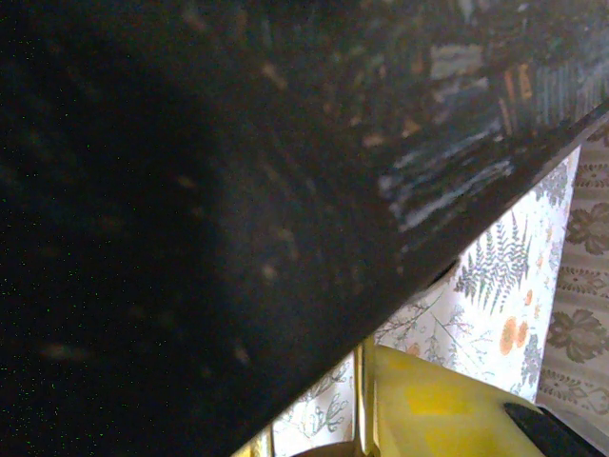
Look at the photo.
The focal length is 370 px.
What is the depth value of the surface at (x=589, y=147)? About 0.50 m
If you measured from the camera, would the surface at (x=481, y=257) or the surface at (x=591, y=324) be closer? The surface at (x=481, y=257)
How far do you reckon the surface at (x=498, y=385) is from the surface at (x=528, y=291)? About 0.10 m
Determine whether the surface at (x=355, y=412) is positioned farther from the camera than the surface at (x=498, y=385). No
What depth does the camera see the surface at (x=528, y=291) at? About 0.39 m
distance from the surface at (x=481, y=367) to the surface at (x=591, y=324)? About 0.25 m
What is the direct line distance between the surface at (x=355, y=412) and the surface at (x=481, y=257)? About 0.17 m
